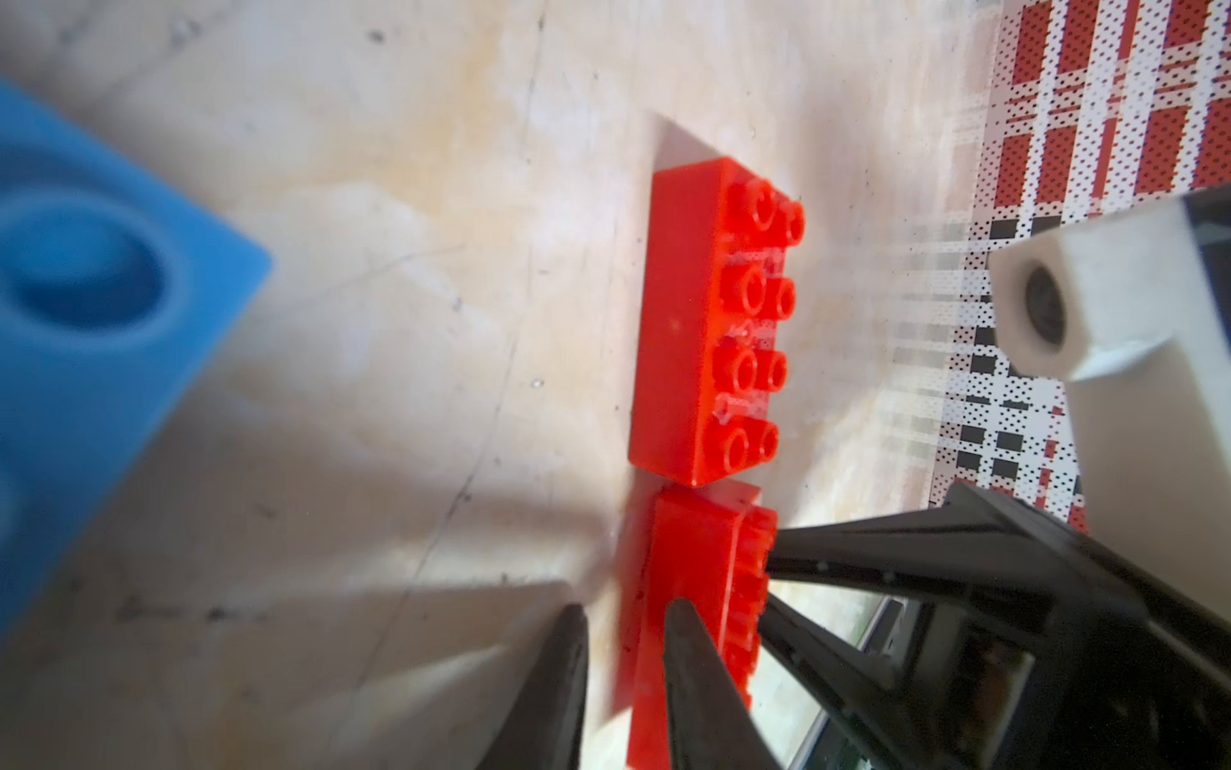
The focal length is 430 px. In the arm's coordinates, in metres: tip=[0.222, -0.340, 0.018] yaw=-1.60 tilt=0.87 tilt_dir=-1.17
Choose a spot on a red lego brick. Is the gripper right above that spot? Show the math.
Red lego brick: pixel (724, 222)
Spot straight below the gripper: (599, 610)
Offset right in the picture ~ 0.017 m
Offset up in the picture ~ 0.081 m
Picture right, in the arm's axes = (cos(yaw), sin(yaw)) = (cos(-1.60), sin(-1.60)) = (-0.029, -1.000)
Picture up, in the arm's axes = (-sin(yaw), cos(yaw)) = (1.000, -0.029)
Move = offset right * picture right + offset up * picture up = 0.017 * (-0.029, -1.000) + 0.081 * (1.000, -0.029) = (0.081, -0.019) m
Target = tip + move = (0.222, -0.340) + (0.081, -0.019) = (0.303, -0.359) m
Distance to move = sqrt(0.081**2 + (-0.019)**2) = 0.083 m
Lined up (within 0.02 m)? 0.083 >= 0.02, so no
